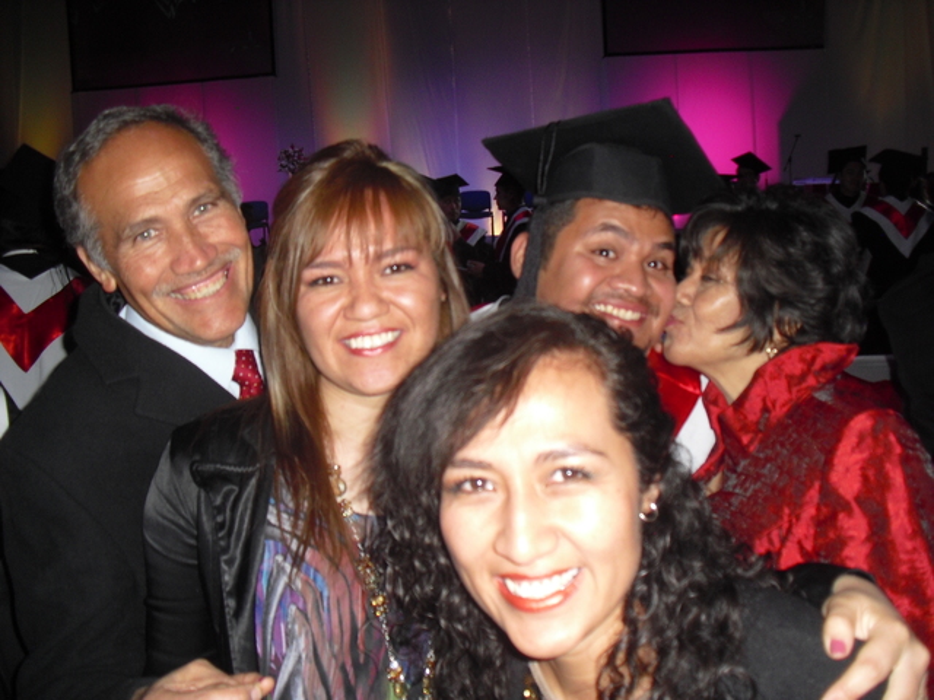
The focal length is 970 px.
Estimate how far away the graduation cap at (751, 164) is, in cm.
802.5
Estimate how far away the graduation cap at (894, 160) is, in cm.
581.5
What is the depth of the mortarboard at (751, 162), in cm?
802.5
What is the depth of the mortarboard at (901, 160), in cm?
581.5
